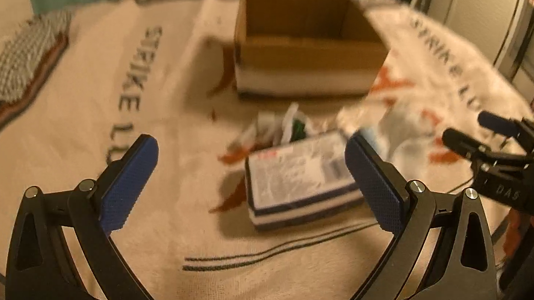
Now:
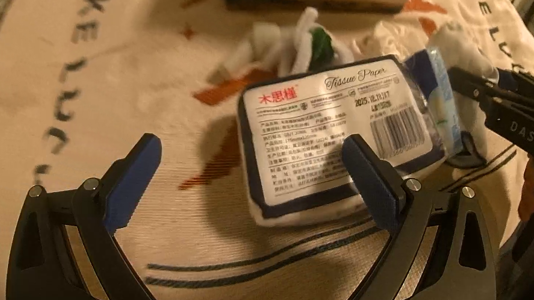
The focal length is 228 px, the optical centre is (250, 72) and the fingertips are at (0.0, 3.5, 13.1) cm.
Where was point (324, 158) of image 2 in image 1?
[297, 190]
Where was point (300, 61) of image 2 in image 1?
[285, 138]
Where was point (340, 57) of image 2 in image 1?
[309, 136]
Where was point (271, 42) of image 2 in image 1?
[268, 126]
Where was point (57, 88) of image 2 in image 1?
[108, 143]
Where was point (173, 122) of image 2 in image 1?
[204, 173]
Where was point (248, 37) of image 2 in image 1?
[254, 123]
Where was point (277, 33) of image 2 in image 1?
[273, 120]
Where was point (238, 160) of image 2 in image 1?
[246, 197]
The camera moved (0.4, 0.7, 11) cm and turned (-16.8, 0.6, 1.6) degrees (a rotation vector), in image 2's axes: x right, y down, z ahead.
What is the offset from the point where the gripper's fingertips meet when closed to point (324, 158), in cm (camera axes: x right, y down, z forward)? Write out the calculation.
Match in image 1: (297, 190)
Lens distortion: too large to triangulate
Depth by eye ≈ 9.6 cm
Right of the camera ≈ 3.4 cm
Down from the camera ≈ 4.0 cm
From the fingertips = (right, down, depth) − fingertips = (3.4, 4.0, 9.6) − (0.0, 3.5, 13.1) = (3.4, 0.5, -3.5) cm
Between the fingers? maybe
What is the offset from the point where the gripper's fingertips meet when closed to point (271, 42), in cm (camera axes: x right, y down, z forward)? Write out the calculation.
Match in image 1: (268, 126)
Lens distortion: too large to triangulate
Depth by eye ≈ 19.6 cm
Right of the camera = (x − centre x) × depth ÷ focal length = (271 − 250) × 19.6 ÷ 228 = 1.8 cm
Down from the camera = (y − centre y) × depth ÷ focal length = (42 − 72) × 19.6 ÷ 228 = -2.6 cm
From the fingertips = (right, down, depth) − fingertips = (1.8, -2.6, 19.6) − (0.0, 3.5, 13.1) = (1.8, -6.1, 6.5) cm
Between the fingers? no
